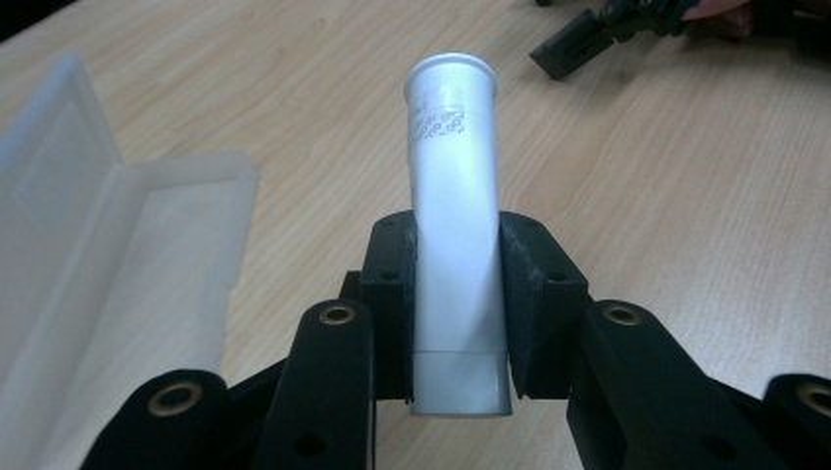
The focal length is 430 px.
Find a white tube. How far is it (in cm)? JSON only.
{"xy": [459, 347], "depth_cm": 8.9}
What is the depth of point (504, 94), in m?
0.26
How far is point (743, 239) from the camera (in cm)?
18.7
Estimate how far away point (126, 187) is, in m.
0.24
